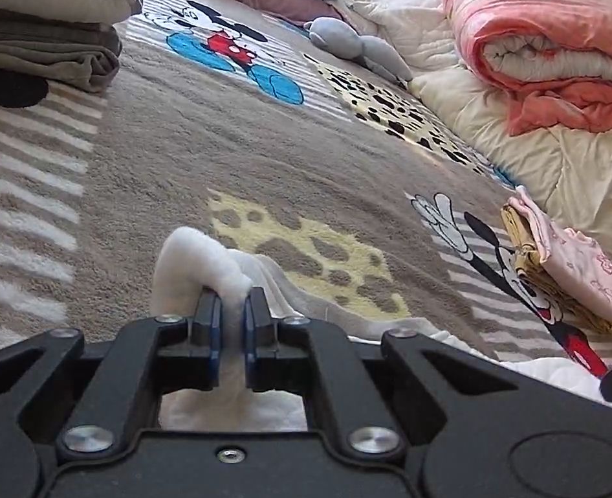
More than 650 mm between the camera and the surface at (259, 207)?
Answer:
No.
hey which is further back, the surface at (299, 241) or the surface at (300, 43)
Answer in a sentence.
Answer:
The surface at (300, 43) sits farther back.
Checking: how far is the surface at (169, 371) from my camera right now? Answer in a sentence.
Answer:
I'd say 96 mm.
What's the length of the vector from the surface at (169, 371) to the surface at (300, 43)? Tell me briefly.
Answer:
Just about 910 mm.
